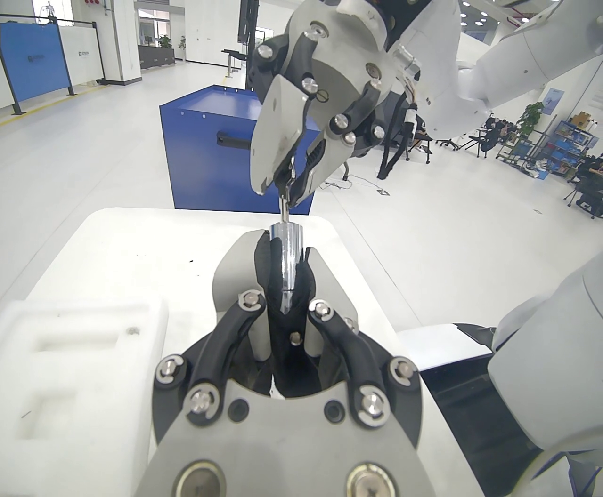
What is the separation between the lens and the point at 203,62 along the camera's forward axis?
18.222ft

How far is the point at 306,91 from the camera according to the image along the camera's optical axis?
10.4 centimetres

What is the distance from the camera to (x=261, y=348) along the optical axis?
0.318 feet

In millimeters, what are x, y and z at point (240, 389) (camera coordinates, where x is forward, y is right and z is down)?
(63, -14, 39)

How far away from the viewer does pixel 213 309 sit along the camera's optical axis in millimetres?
372

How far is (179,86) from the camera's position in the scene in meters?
4.48

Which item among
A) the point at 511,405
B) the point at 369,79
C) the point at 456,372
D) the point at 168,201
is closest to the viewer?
the point at 369,79

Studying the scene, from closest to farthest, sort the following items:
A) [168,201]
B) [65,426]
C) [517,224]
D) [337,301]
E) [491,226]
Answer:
[337,301] → [65,426] → [168,201] → [491,226] → [517,224]

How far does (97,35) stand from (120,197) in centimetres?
489.0

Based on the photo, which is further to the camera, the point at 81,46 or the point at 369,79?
the point at 81,46

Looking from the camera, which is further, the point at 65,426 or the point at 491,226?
the point at 491,226

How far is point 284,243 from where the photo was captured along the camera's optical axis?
0.390ft

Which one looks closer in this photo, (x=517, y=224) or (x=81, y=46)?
(x=517, y=224)

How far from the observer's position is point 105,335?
10.92 inches

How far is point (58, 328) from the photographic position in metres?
0.27

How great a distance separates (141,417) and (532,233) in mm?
3868

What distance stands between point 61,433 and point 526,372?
56.6 cm

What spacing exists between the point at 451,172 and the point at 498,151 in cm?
279.7

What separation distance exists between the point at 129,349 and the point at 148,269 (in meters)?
0.18

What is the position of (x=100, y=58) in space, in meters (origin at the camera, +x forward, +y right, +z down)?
(3.974, -3.676, -3.806)

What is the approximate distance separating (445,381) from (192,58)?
7788 mm

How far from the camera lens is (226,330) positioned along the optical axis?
8.0cm

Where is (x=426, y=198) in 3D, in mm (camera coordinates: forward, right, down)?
(2664, 1660, -646)
